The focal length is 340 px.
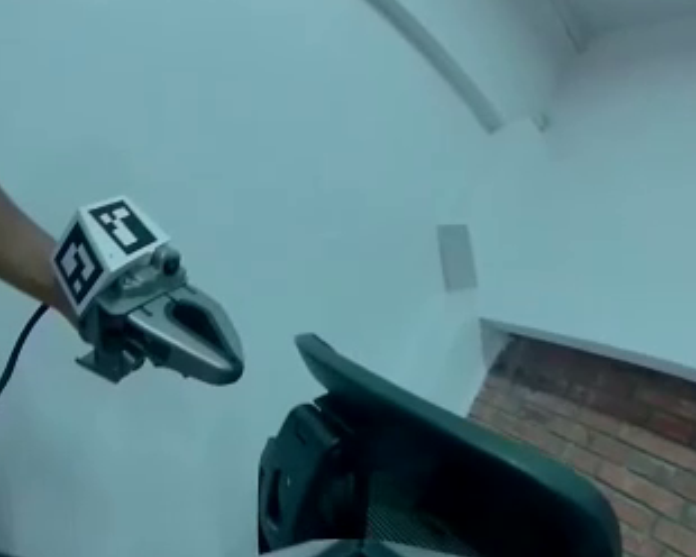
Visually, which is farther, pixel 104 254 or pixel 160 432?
pixel 160 432

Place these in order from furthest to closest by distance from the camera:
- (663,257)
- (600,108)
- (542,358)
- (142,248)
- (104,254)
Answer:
1. (600,108)
2. (542,358)
3. (663,257)
4. (142,248)
5. (104,254)

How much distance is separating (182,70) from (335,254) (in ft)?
2.256

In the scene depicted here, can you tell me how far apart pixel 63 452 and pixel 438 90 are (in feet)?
5.623

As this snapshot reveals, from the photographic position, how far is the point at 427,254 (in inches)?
48.80

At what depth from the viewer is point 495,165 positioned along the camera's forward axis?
1272mm

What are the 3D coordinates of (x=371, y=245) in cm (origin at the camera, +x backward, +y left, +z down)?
(-113.4, -7.7, -10.8)

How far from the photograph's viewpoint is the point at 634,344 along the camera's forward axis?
71.3 centimetres

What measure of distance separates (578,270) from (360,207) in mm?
717

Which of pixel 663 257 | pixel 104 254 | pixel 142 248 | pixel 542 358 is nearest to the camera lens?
pixel 104 254

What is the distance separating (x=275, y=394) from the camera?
984 millimetres

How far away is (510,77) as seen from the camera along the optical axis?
134.0 cm

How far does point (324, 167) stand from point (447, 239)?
495 millimetres

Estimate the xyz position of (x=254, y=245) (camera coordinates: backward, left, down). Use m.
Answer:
(-0.966, 0.262, -0.097)

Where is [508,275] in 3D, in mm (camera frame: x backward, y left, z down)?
(-1160, -571, -29)

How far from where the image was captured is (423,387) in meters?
1.086

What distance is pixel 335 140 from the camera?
1.072 metres

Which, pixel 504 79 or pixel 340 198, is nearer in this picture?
pixel 340 198

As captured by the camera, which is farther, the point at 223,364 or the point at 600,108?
the point at 600,108

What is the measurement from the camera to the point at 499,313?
43.32 inches

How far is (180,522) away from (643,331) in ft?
4.821

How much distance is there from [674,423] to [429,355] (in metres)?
0.776

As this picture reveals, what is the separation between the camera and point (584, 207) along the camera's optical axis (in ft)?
3.479
